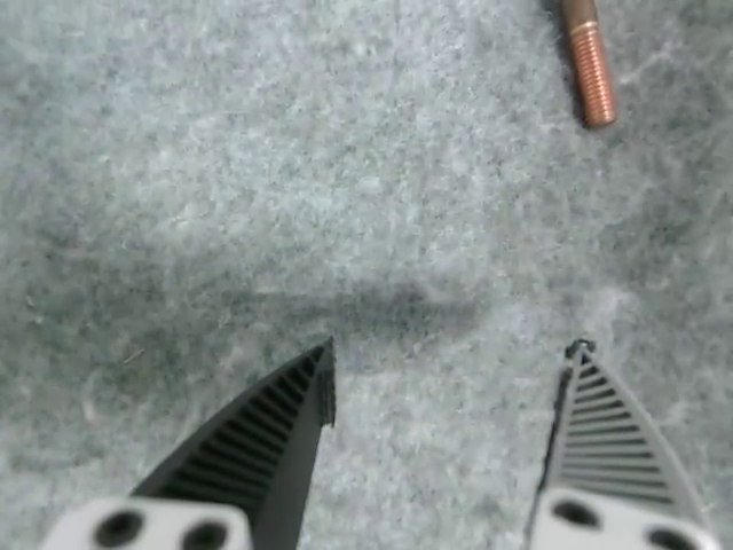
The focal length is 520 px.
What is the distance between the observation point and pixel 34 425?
148 mm

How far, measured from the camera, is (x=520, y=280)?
0.157m

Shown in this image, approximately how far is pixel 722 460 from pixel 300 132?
0.525 ft

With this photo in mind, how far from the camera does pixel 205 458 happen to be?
3.47 inches

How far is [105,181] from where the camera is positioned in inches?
6.19

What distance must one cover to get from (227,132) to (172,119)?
0.017 m

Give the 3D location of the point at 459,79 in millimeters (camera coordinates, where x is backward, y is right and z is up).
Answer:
(-163, 29, 61)

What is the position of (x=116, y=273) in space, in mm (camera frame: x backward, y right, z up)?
(-154, -74, 0)

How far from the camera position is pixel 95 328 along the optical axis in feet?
0.500

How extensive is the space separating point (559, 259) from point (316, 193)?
0.077 meters

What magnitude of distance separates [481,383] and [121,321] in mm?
108

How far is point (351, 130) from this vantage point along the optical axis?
0.161 meters

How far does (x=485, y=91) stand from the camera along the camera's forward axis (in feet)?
0.534

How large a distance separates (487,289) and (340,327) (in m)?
0.046

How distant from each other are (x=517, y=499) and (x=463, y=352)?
0.044 metres

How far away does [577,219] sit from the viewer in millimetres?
159

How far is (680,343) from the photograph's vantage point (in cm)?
15.6

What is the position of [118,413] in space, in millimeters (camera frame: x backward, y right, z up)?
(-150, -71, -40)
